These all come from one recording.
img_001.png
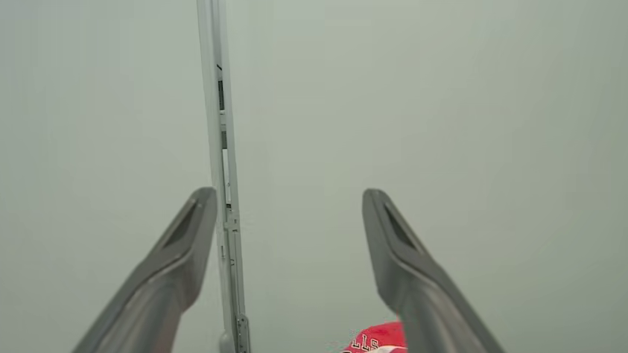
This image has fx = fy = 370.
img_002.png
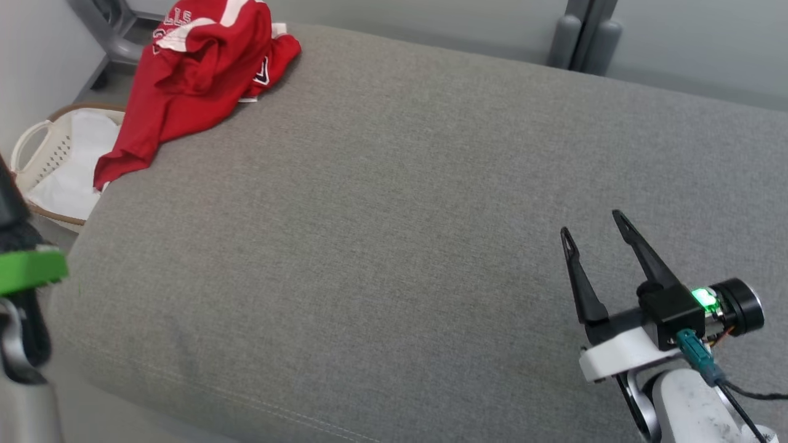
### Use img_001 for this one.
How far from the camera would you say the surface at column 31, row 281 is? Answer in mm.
468 mm

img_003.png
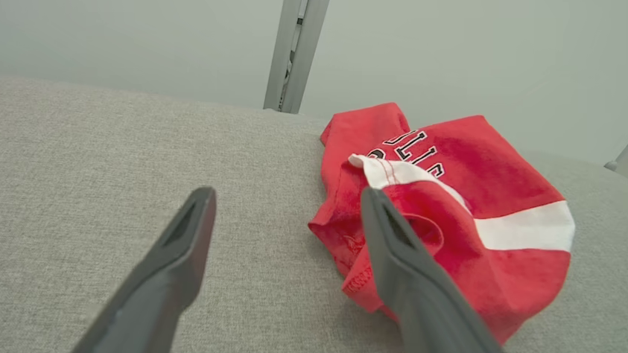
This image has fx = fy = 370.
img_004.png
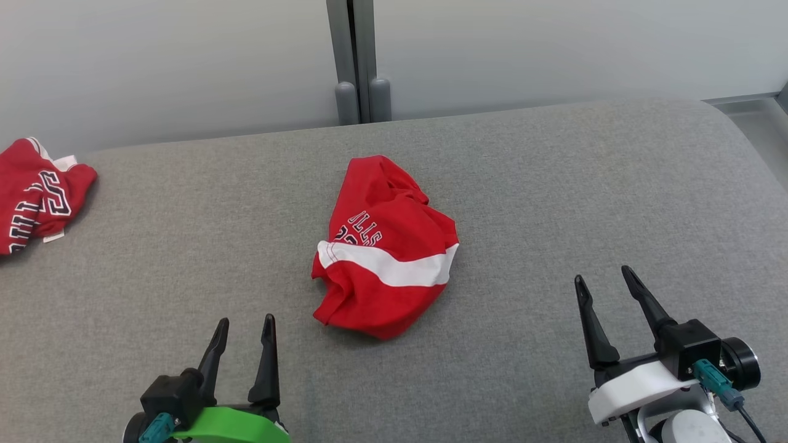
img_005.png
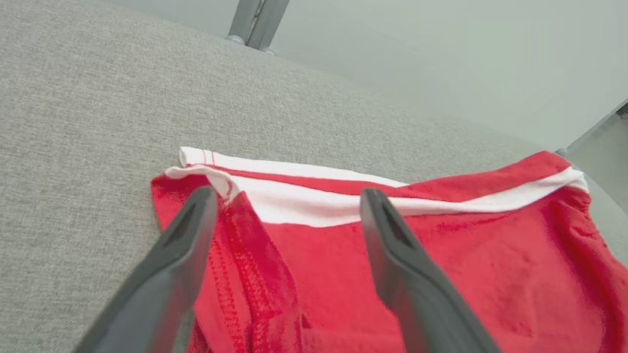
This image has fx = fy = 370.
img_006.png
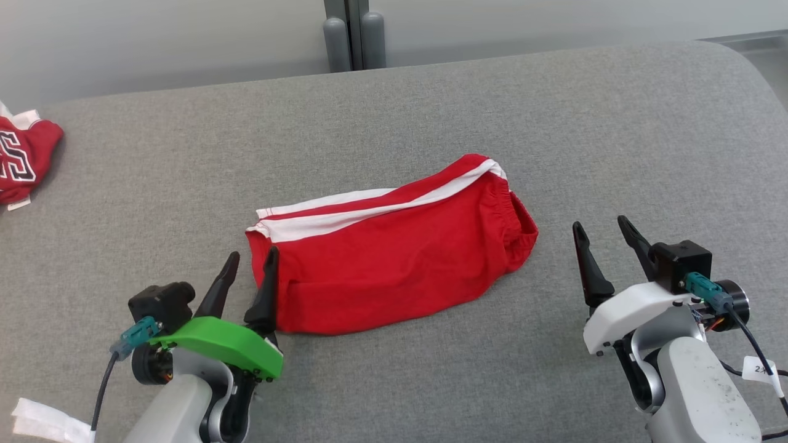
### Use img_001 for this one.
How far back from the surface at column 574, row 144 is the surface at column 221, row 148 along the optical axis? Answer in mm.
211 mm

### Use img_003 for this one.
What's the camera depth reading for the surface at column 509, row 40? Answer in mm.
792 mm

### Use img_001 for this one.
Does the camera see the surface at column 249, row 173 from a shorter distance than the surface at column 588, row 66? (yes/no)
no

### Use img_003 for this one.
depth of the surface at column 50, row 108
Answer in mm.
315 mm

